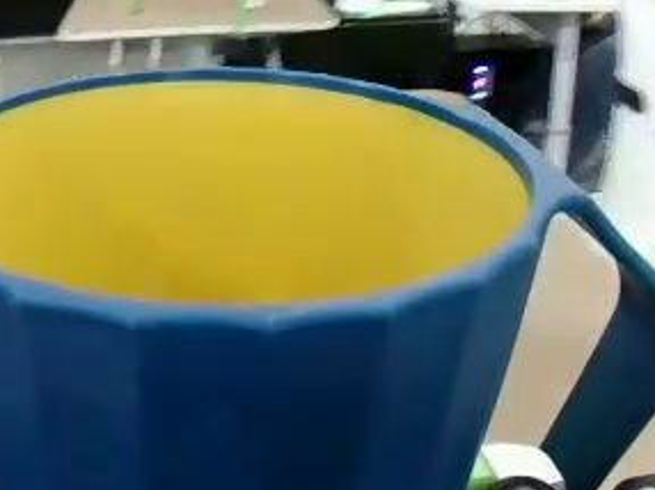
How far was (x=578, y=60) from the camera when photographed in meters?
2.323

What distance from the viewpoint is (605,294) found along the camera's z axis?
548 mm

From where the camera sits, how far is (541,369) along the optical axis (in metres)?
0.473

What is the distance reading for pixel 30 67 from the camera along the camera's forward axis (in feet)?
12.963

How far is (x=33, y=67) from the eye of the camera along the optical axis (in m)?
3.950

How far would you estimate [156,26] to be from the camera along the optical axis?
1.670 m

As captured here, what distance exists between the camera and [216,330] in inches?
2.45

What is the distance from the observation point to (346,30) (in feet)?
5.810
